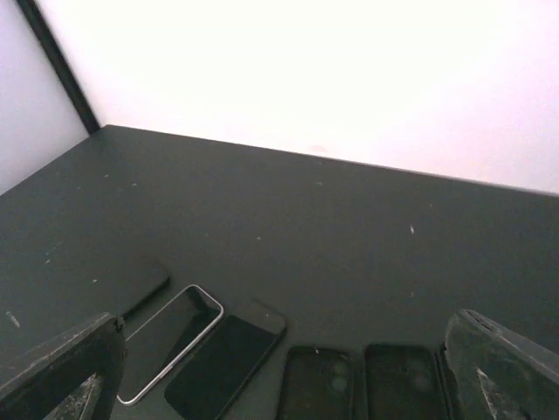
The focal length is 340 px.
Lining the jaws up with the silver-rimmed phone requires a translation of 5.2 inches to the left and 9.7 inches down.
Right now, the cases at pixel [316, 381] are 12.0 inches from the gripper tips.
Moving straight along its axis, the tool tip reaches the level of the silver-rimmed phone after 8.8 inches.
